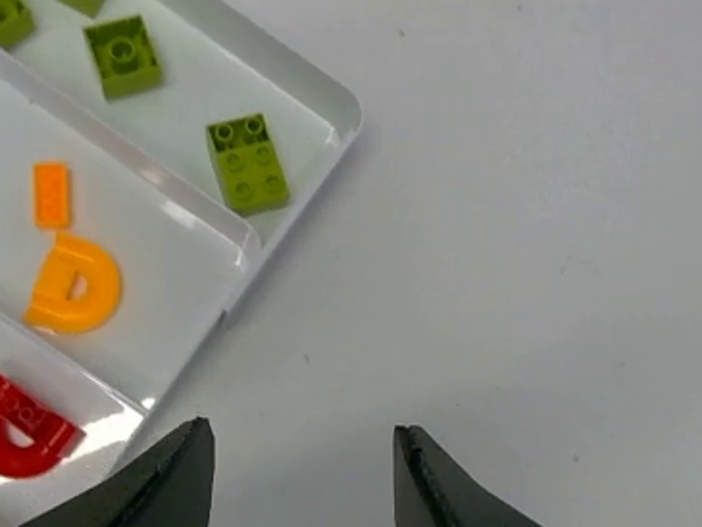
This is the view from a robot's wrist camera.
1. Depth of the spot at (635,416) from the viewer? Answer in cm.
43.6cm
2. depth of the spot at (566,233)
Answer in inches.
18.0in
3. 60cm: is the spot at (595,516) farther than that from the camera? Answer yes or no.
no
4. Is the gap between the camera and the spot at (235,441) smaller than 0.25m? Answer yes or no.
no
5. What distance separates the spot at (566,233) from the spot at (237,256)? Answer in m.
0.196m
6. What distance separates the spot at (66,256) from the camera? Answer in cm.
37.8cm
